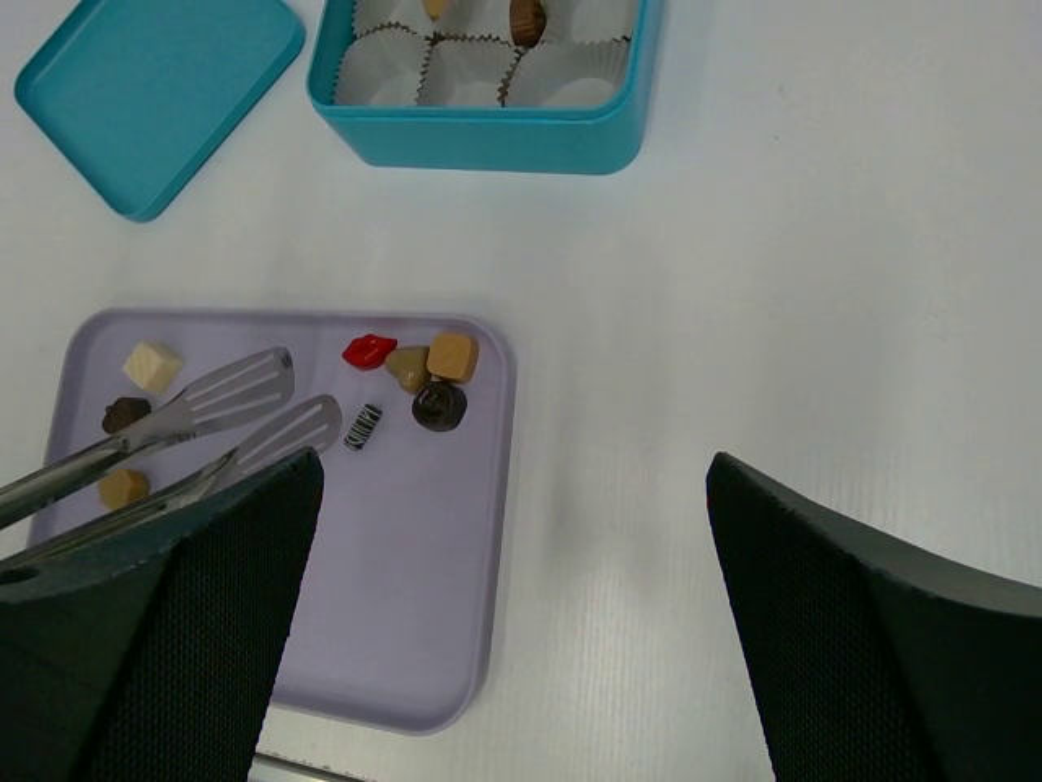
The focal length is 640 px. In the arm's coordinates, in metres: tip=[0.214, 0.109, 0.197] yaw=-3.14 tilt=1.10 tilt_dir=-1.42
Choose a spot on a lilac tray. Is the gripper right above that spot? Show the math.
Lilac tray: pixel (393, 623)
Where the gripper would land: (615, 497)
Error right in the picture ≈ -0.121 m
Error up in the picture ≈ -0.067 m
Picture right, in the arm's axes = (cos(yaw), sin(yaw)) = (cos(-3.14), sin(-3.14)) = (-1.000, -0.002)
Picture up, in the arm's axes = (-sin(yaw), cos(yaw)) = (0.002, -1.000)
Move = error right × picture right + error up × picture up = -0.121 × (-1.000, -0.002) + (-0.067) × (0.002, -1.000) = (0.121, 0.067) m
Target = tip + move = (0.214, 0.109) + (0.121, 0.067) = (0.335, 0.176) m
Length of the move = √(0.121² + 0.067²) = 0.138 m
Lined up (within 0.02 m)? 0.138 ≥ 0.02, so no
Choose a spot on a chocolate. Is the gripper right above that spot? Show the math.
Chocolate: pixel (440, 406)
Where the gripper would land: (615, 497)
Error right in the picture ≈ -0.091 m
Error up in the picture ≈ 0.048 m
Picture right, in the arm's axes = (cos(yaw), sin(yaw)) = (cos(-3.14), sin(-3.14)) = (-1.000, -0.002)
Picture up, in the arm's axes = (-sin(yaw), cos(yaw)) = (0.002, -1.000)
Move = error right × picture right + error up × picture up = -0.091 × (-1.000, -0.002) + 0.048 × (0.002, -1.000) = (0.091, -0.048) m
Target = tip + move = (0.214, 0.109) + (0.091, -0.048) = (0.305, 0.061) m
Length of the move = √(0.091² + (-0.048)²) = 0.103 m
Lined up (within 0.02 m)? 0.103 ≥ 0.02, so no
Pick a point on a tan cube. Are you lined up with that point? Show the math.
Tan cube: pixel (453, 351)
Where the gripper would land: (615, 497)
Error right in the picture ≈ -0.085 m
Error up in the picture ≈ 0.078 m
Picture right, in the arm's axes = (cos(yaw), sin(yaw)) = (cos(-3.14), sin(-3.14)) = (-1.000, -0.002)
Picture up, in the arm's axes = (-sin(yaw), cos(yaw)) = (0.002, -1.000)
Move = error right × picture right + error up × picture up = -0.085 × (-1.000, -0.002) + 0.078 × (0.002, -1.000) = (0.085, -0.078) m
Target = tip + move = (0.214, 0.109) + (0.085, -0.078) = (0.299, 0.031) m
Length of the move = √(0.085² + (-0.078)²) = 0.115 m
Lined up (within 0.02 m)? 0.115 ≥ 0.02, so no
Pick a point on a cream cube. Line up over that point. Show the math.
Cream cube: pixel (153, 365)
Where the gripper would land: (615, 497)
Error right in the picture ≈ -0.282 m
Error up in the picture ≈ 0.079 m
Picture right, in the arm's axes = (cos(yaw), sin(yaw)) = (cos(-3.14), sin(-3.14)) = (-1.000, -0.002)
Picture up, in the arm's axes = (-sin(yaw), cos(yaw)) = (0.002, -1.000)
Move = error right × picture right + error up × picture up = -0.282 × (-1.000, -0.002) + 0.079 × (0.002, -1.000) = (0.282, -0.078) m
Target = tip + move = (0.214, 0.109) + (0.282, -0.078) = (0.496, 0.031) m
Length of the move = √(0.282² + (-0.078)²) = 0.293 m
Lined up before the move (within 0.02 m)? 0.293 ≥ 0.02, so no
